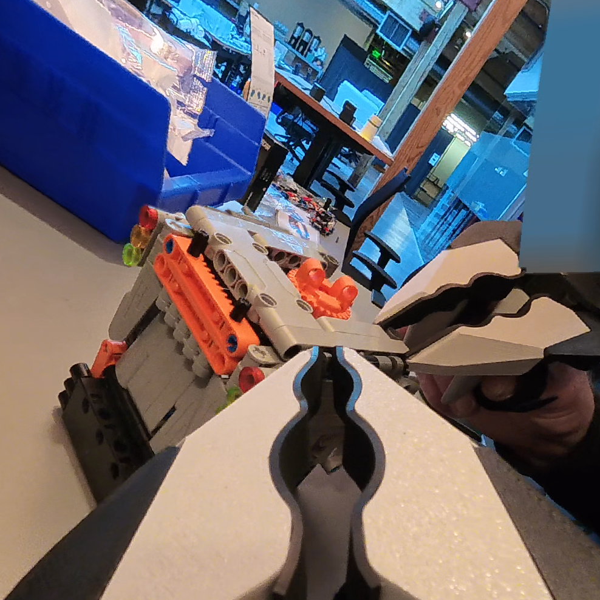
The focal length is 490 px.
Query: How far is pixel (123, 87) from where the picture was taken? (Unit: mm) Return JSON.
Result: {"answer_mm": 327}
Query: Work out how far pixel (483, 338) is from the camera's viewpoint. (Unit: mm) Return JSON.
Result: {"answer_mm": 194}
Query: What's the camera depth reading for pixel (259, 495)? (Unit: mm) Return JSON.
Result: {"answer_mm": 79}
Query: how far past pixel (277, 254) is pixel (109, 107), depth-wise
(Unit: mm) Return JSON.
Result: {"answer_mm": 131}
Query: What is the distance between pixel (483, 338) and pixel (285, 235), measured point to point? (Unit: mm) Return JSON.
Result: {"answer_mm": 94}
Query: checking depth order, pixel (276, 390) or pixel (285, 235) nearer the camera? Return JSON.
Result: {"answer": "pixel (276, 390)"}
